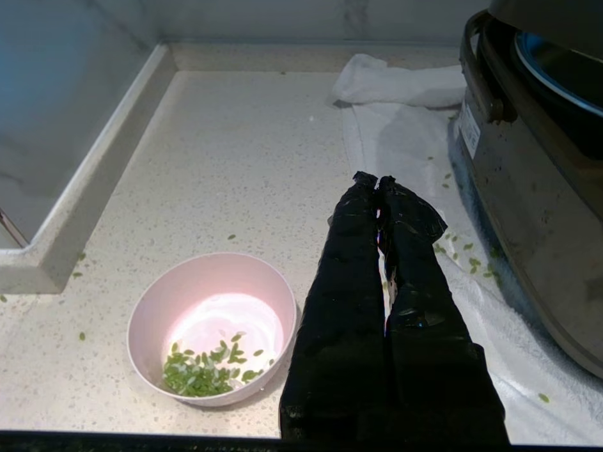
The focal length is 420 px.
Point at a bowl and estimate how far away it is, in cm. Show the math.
Pixel: (220, 297)
Edges: (142, 296), (282, 358)
Span in the image = √((282 - 142)² + (358 - 296)²) = 153 px
Actual span ≈ 11.6 cm
Depth = focal length · actual span / span in the image = 420 · 11.6 / 153 = 31.8 cm
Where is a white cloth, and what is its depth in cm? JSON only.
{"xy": [399, 136], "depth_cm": 51.5}
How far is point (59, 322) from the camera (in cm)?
34.0
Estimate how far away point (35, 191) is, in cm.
34.7
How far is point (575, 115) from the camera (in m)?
0.268
